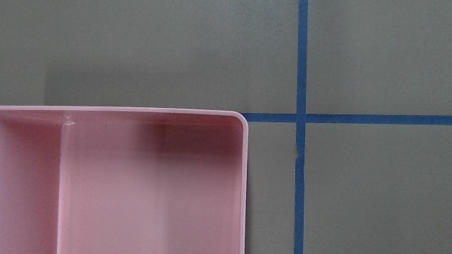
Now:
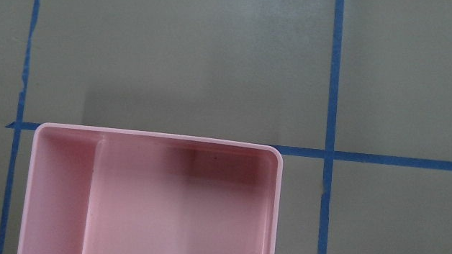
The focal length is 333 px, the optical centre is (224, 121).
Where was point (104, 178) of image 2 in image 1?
[73, 161]
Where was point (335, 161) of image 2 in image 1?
[307, 124]
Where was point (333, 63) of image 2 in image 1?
[300, 24]
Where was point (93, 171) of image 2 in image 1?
[61, 154]
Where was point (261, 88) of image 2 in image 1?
[228, 55]
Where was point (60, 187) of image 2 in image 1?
[24, 173]
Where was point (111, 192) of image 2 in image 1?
[81, 174]
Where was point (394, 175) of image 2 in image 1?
[367, 134]
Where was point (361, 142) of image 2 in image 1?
[333, 103]
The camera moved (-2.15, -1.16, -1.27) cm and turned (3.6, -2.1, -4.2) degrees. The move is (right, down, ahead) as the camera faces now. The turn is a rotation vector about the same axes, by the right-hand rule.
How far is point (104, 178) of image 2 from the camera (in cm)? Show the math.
Same point in image 1: (73, 161)
Lens distortion: small
With the camera's turn undone = (73, 161) rotated by (-3.6, 2.1, 4.2) degrees = (83, 171)
Parallax in x = 83 - 104 = -21 px
Pixels from centre = 83 - 224 = -141 px
Depth = (focal length · move right - pixels from centre · move ahead) / parallax = (333 · (-2.15) - (-141) · (-1.27)) / (-21) = (-715.95 - 179.07) / (-21) = -895.02 / (-21) = 42.6 cm
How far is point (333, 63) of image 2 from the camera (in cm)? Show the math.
Same point in image 1: (300, 24)
Lens distortion: small
With the camera's turn undone = (300, 24) rotated by (-3.6, 2.1, 4.2) degrees = (318, 52)
Parallax in x = 318 - 333 = -15 px
Pixels from centre = 318 - 224 = 94 px
Depth = (focal length · move right - pixels from centre · move ahead) / parallax = (333 · (-2.15) - 94 · (-1.27)) / (-15) = (-715.95 - (-119.38)) / (-15) = -596.57 / (-15) = 39.8 cm
